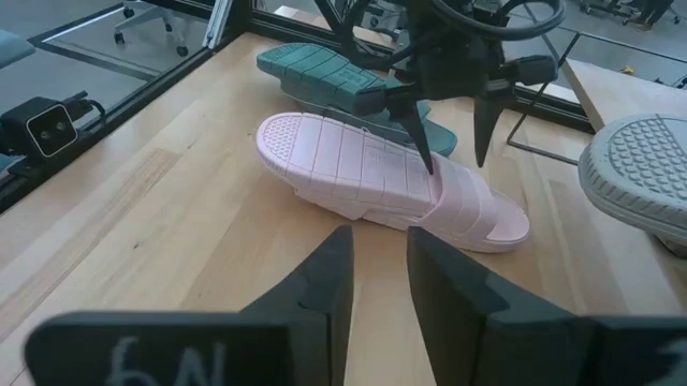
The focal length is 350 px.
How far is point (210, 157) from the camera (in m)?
0.413
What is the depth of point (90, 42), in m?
2.218
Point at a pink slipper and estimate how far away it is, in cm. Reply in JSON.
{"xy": [375, 176], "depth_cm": 35.6}
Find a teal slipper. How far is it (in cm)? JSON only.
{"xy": [334, 74], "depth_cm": 48.8}
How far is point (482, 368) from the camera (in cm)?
6.2
